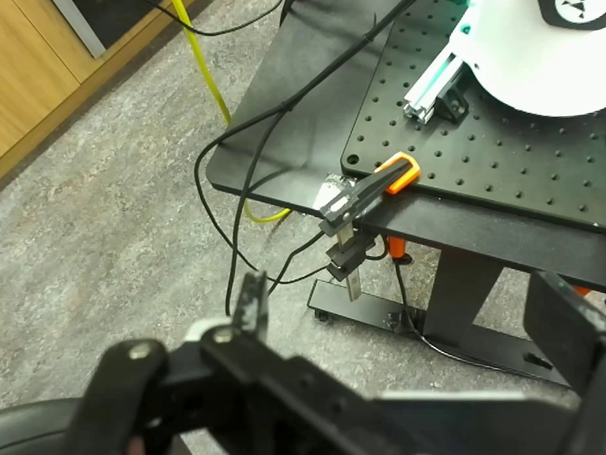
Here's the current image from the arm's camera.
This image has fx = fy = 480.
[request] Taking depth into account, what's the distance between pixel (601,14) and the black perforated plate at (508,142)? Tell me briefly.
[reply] About 12 cm.
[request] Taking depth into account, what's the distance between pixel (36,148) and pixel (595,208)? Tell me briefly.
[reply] About 179 cm.
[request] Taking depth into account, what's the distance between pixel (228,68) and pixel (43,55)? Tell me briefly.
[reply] About 61 cm.
